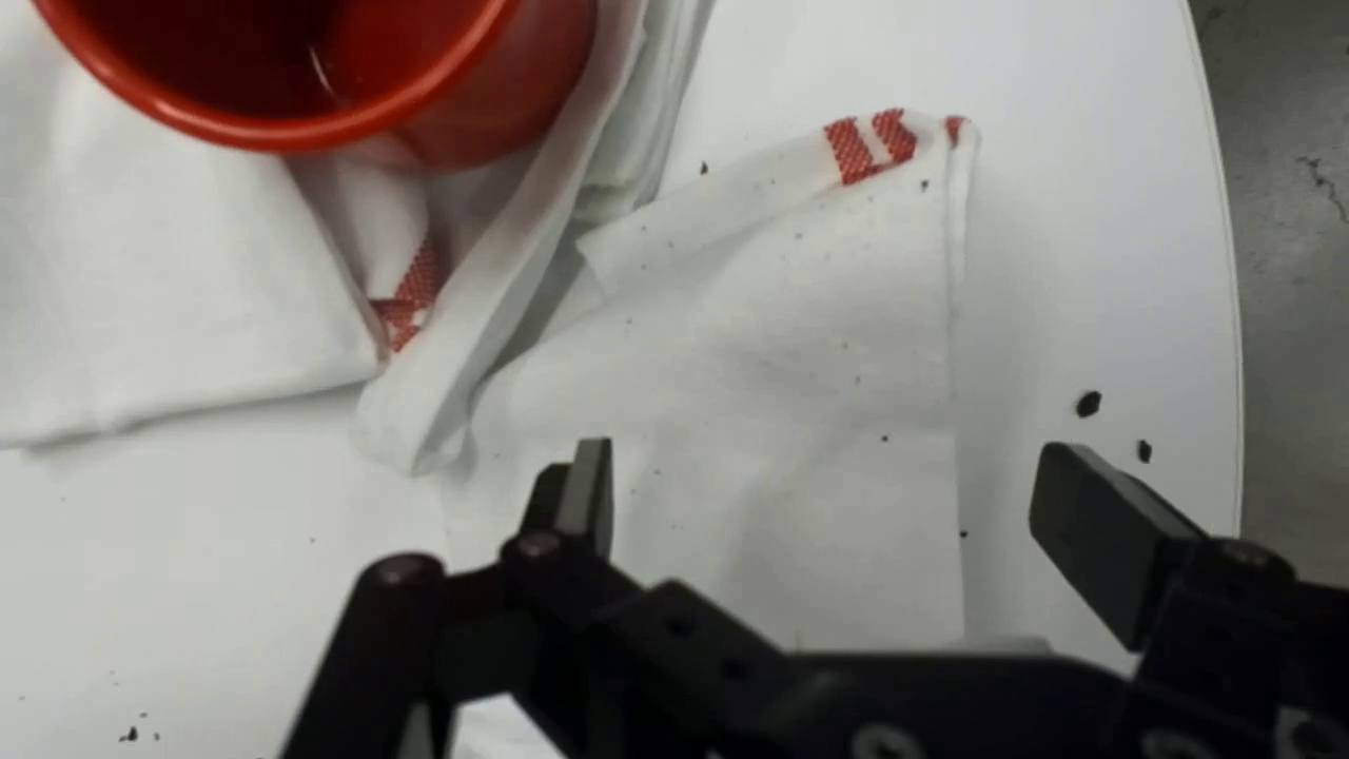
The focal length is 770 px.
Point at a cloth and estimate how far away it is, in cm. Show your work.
Pixel: (742, 349)
Endpoints: (500, 369), (951, 382)
Apparent span = √((951 - 500)² + (382 - 369)²) = 451 px
True span ≈ 12.0 cm
Distance from the camera = focal length · true span / apparent span = 770 · 12.0 / 451 = 20.5 cm
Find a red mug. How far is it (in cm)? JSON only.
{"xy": [288, 82], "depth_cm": 19.4}
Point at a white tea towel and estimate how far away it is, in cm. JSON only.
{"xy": [180, 296], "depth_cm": 22.8}
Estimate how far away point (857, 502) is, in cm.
20.7
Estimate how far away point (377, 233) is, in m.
0.199
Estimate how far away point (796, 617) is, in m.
0.217
